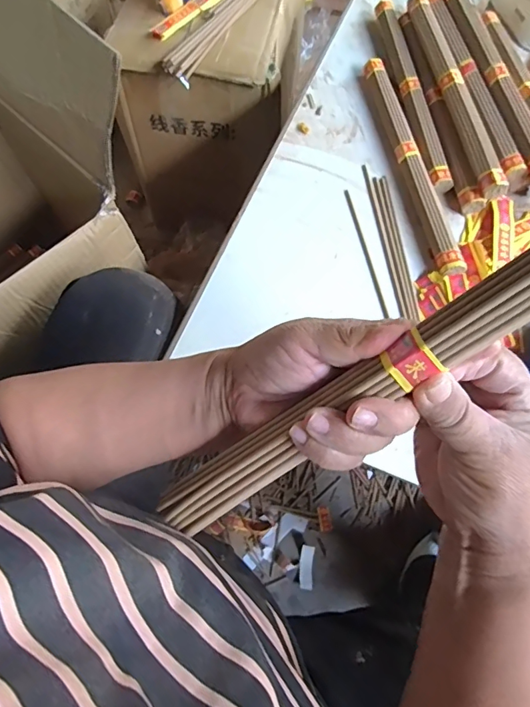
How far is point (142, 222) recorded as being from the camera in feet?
3.30

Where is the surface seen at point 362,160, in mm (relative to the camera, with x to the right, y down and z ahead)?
(116, -233, 546)

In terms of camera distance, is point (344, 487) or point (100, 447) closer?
point (100, 447)

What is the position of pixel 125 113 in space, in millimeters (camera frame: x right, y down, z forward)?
(-231, -397, 729)

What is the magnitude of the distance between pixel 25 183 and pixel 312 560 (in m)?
0.80

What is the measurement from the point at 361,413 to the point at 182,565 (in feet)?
0.40

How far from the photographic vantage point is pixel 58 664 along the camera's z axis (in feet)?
0.57

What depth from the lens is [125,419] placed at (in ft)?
0.91

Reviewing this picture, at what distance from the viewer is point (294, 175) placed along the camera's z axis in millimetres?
538

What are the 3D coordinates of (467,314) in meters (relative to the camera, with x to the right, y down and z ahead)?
(0.085, -0.017, 0.198)

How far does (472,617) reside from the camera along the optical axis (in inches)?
9.69

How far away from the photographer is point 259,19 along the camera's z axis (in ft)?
2.22

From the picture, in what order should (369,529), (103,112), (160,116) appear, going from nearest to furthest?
(103,112) < (160,116) < (369,529)

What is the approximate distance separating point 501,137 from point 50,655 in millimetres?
615

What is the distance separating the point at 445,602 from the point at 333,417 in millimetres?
127

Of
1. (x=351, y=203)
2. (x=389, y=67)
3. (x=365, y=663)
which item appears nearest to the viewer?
(x=365, y=663)

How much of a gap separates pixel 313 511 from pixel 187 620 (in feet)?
2.03

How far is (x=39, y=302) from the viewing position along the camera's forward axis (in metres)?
0.52

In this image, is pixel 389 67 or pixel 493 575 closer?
pixel 493 575

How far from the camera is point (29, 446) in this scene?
0.28 m

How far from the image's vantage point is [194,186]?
84.8 cm

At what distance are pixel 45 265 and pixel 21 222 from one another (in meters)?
0.38

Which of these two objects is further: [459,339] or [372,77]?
[372,77]
